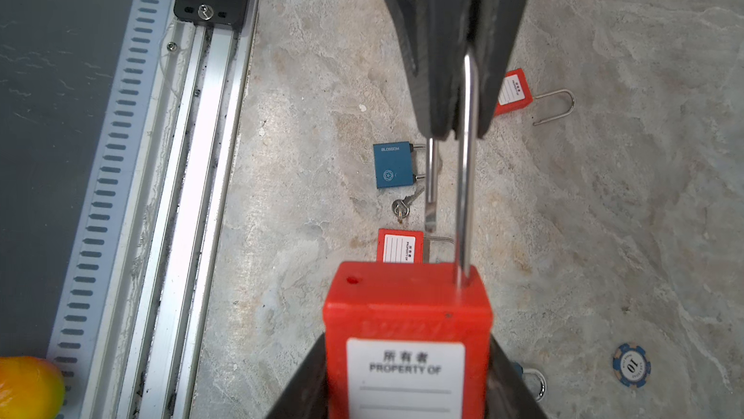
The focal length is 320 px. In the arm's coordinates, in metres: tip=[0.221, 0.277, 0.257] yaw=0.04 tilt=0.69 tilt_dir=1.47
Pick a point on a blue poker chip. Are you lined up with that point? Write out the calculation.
Blue poker chip: at (631, 365)
Where the gripper would land, going straight down: (393, 352)
Gap right in the image ≈ 0.280 m
Gap up in the image ≈ -0.088 m
Image right, in the arm's axes = (cos(yaw), sin(yaw)) = (cos(0.04), sin(0.04)) = (0.999, 0.040)
Image up, in the arm's axes = (-sin(yaw), cos(yaw)) = (-0.040, 0.999)
Move = gap right × image right + gap up × image up = 0.280 × (0.999, 0.040) + (-0.088) × (-0.040, 0.999) = (0.283, -0.077) m
Goal = tip + move = (0.221, 0.277) + (0.283, -0.077) = (0.504, 0.200) m
Distance to move = √(0.283² + (-0.077)²) = 0.293 m
Lined up (within 0.02 m)? 0.293 ≥ 0.02, so no
